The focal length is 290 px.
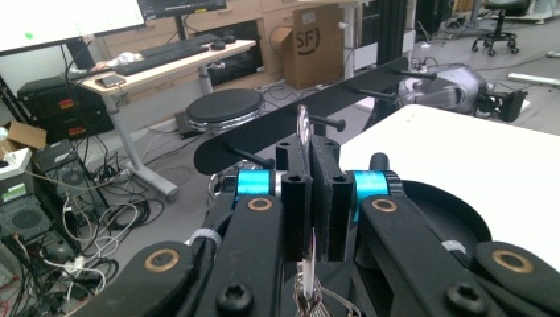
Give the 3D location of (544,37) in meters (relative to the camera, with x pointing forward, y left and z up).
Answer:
(2.927, -2.714, 1.238)

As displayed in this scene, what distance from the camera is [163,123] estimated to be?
2316mm

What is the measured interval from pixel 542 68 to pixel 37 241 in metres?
3.432

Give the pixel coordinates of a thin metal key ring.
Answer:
(304, 128)

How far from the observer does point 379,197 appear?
0.255 feet

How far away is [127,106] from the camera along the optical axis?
59.85 inches

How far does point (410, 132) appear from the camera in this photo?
541 millimetres

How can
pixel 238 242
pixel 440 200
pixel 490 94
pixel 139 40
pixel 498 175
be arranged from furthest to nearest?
pixel 139 40 → pixel 490 94 → pixel 498 175 → pixel 440 200 → pixel 238 242

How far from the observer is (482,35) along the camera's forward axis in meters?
2.940

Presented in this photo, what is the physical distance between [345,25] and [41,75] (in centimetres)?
233.9

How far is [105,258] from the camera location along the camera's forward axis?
119.4cm

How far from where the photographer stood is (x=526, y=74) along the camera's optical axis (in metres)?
2.229

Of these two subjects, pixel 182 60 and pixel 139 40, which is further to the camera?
pixel 139 40

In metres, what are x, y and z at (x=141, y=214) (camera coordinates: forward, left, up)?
(1.397, 0.676, -0.275)

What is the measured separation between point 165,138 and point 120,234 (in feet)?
3.108

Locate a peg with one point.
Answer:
(329, 122)

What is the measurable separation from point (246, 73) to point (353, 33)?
1059 mm

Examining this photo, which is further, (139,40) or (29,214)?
(139,40)

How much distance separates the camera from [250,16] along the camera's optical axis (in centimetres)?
240.9
